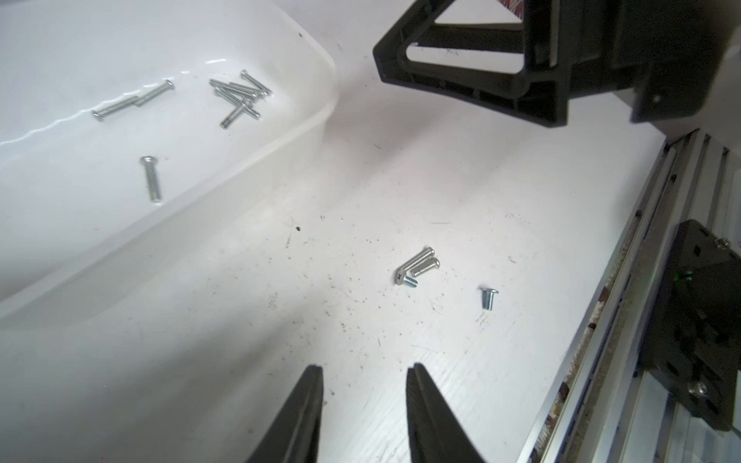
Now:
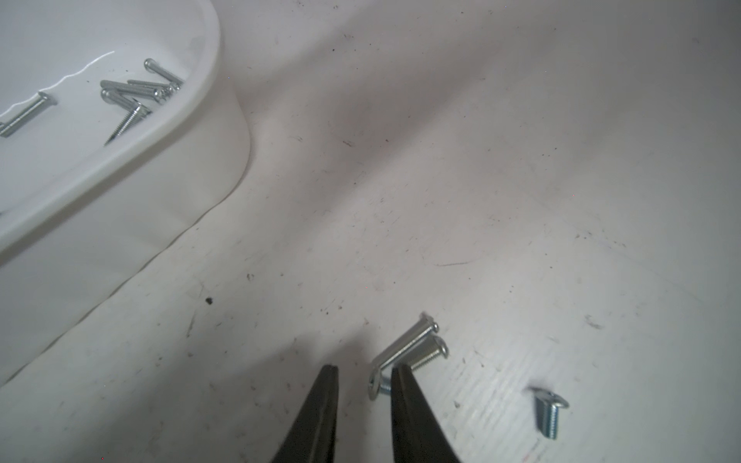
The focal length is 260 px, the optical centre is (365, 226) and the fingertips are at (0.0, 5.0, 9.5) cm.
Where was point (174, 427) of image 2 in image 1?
[284, 296]
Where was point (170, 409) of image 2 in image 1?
[280, 286]
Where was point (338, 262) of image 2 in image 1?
[375, 215]
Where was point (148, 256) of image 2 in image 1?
[254, 202]
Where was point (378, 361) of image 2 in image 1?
[401, 268]
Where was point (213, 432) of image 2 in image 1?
[308, 299]
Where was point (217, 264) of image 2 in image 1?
[300, 208]
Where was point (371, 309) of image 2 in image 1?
[395, 242]
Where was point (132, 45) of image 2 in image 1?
[233, 57]
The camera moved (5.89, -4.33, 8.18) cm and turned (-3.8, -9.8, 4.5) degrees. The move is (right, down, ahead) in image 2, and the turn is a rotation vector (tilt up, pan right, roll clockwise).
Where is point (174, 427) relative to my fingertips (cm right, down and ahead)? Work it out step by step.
Match in image 1: (284, 296)
Lens distortion: small
Corrected for the turn = (284, 296) rotated by (3.8, 9.8, -4.5) degrees = (336, 280)
Parallax in x = 336 - 174 = 162 px
Pixels from centre = 336 - 365 = -29 px
Depth = (focal length · move right - pixels from centre · move ahead) / parallax = (260 · 5.89 - (-29) · 8.18) / 162 = (1531.4 - (-237.22)) / 162 = 1768.62 / 162 = 10.9 cm
Right of the camera ≈ -8.0 cm
Down from the camera ≈ 7.9 cm
Offset = (right, down, depth) - fingertips = (-8.0, 7.9, 10.9) - (0.0, 5.0, 9.5) = (-8.0, 2.9, 1.4) cm
Between the fingers? no
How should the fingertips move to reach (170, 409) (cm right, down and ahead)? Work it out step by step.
Match in image 1: (280, 286)
Lens distortion: small
Corrected for the turn = (280, 286) rotated by (3.8, 9.8, -4.5) degrees = (332, 271)
Parallax in x = 332 - 170 = 162 px
Pixels from centre = 332 - 365 = -33 px
Depth = (focal length · move right - pixels from centre · move ahead) / parallax = (260 · 5.89 - (-33) · 8.18) / 162 = (1531.4 - (-269.94)) / 162 = 1801.34 / 162 = 11.1 cm
Right of the camera ≈ -8.3 cm
Down from the camera ≈ 7.4 cm
Offset = (right, down, depth) - fingertips = (-8.3, 7.4, 11.1) - (0.0, 5.0, 9.5) = (-8.3, 2.4, 1.6) cm
Between the fingers? no
